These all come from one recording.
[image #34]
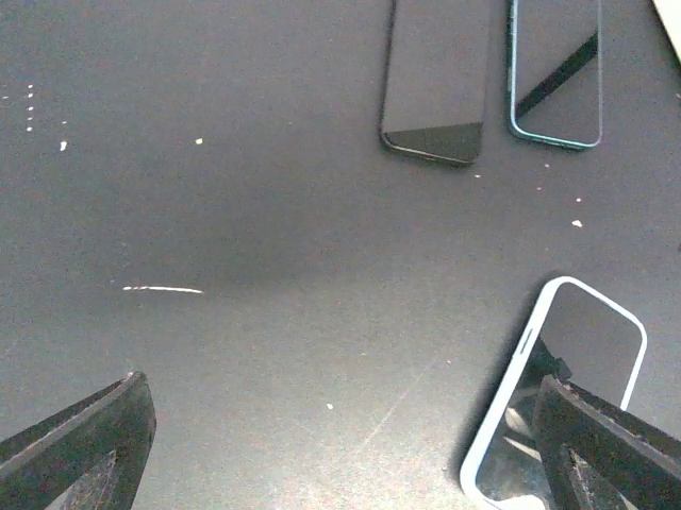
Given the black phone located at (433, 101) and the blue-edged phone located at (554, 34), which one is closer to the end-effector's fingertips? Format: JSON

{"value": "black phone"}

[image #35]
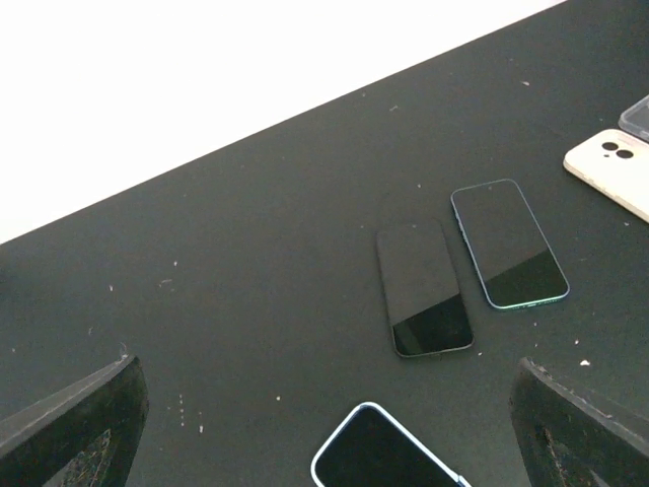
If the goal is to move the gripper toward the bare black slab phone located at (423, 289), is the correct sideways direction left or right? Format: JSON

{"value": "right"}

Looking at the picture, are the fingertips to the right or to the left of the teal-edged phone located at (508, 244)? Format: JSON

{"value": "left"}

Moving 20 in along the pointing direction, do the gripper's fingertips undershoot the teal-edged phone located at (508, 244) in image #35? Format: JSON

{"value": false}

